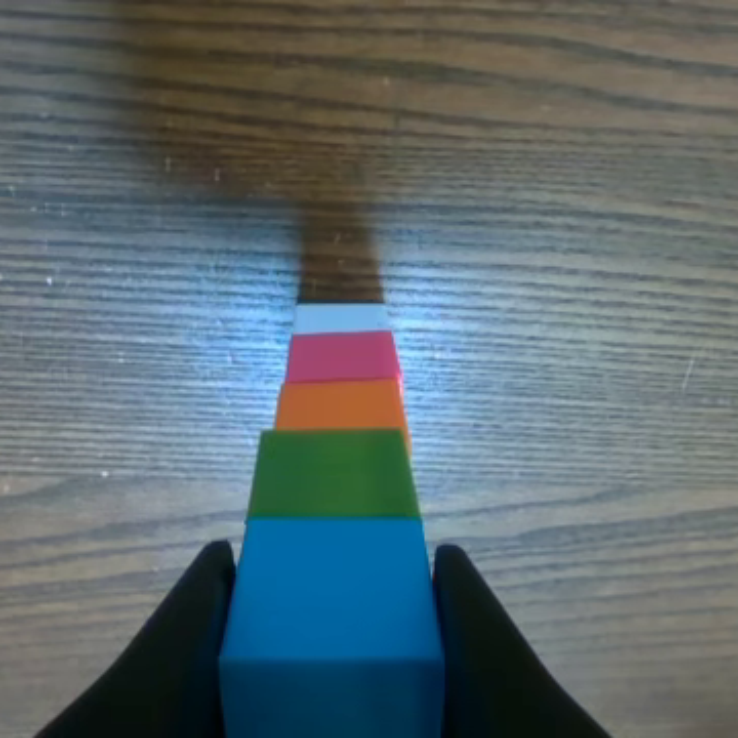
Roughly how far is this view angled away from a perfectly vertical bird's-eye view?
Roughly 25°

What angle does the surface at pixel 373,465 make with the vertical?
Roughly 1°

